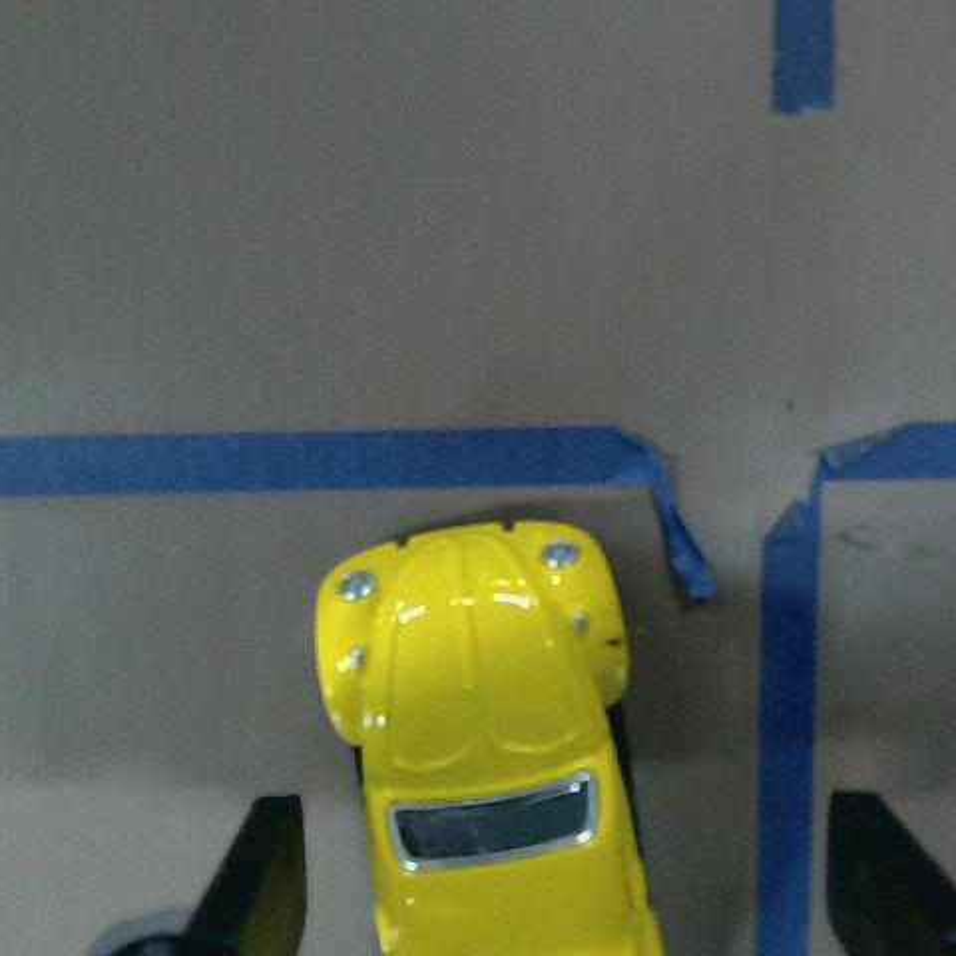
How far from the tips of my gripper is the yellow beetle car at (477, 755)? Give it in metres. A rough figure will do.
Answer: around 0.03 metres
